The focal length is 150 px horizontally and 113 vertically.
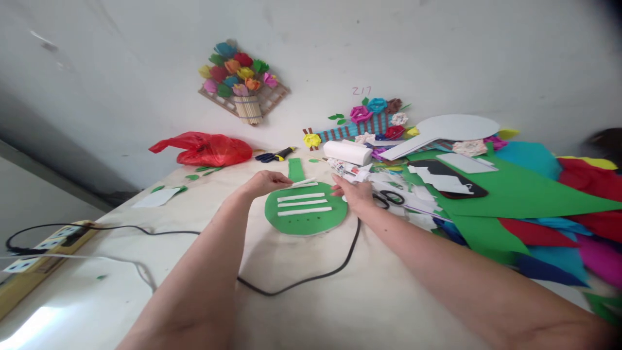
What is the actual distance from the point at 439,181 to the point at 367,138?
328 mm

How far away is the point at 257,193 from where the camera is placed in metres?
0.29

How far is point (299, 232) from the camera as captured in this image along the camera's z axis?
29.2 cm

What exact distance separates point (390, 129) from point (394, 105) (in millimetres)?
106

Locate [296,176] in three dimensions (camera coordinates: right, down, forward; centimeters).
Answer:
(-2.8, 1.3, 46.4)

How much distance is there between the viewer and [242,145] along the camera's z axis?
605 millimetres

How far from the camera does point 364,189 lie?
0.29 m

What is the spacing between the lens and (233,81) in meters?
0.47

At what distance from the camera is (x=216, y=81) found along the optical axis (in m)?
0.48

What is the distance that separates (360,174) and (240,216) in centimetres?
23.0

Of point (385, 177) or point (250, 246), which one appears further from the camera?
point (385, 177)

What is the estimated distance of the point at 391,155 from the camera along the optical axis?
432 millimetres

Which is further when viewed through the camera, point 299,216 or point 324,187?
point 324,187

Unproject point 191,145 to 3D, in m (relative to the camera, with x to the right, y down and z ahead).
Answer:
(-0.438, -0.142, 0.584)

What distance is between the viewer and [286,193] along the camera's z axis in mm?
391

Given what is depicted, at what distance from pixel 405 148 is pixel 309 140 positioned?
1.063 feet

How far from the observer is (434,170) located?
1.222ft

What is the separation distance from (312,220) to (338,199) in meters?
0.09

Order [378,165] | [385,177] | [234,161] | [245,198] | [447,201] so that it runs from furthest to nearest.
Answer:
[234,161] > [378,165] > [385,177] > [447,201] > [245,198]

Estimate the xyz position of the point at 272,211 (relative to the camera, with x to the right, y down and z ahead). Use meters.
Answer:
(-0.073, 0.110, 0.337)

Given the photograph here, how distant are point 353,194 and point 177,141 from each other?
0.68 m

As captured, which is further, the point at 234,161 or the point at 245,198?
the point at 234,161

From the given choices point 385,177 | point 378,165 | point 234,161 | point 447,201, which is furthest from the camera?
point 234,161
